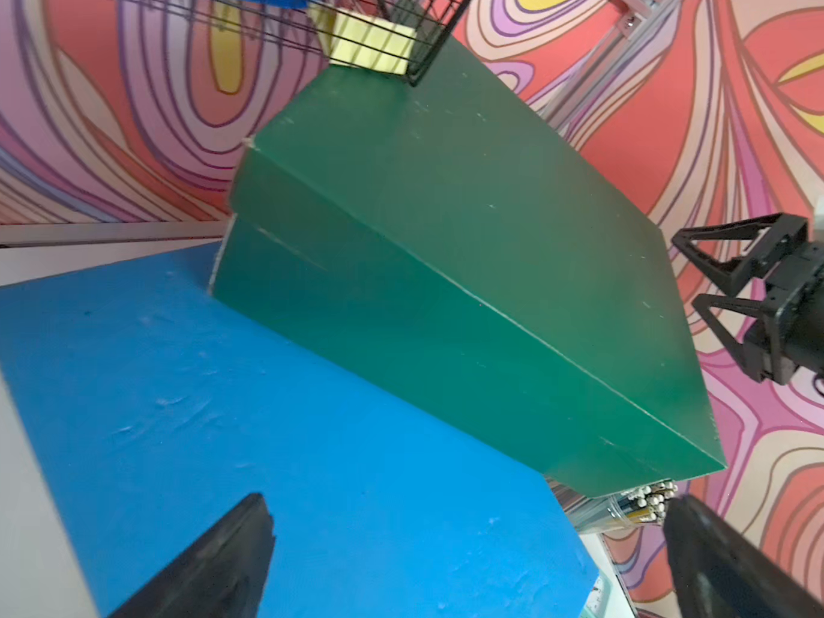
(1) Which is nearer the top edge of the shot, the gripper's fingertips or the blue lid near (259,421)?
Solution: The blue lid near (259,421) is nearer the top of the shot than the gripper's fingertips.
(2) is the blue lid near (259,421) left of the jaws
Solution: Yes.
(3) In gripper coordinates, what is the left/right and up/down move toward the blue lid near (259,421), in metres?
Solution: Move 0.117 m left and 0.079 m down.
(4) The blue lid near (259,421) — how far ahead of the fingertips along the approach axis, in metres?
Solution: Looks like 0.111 m.
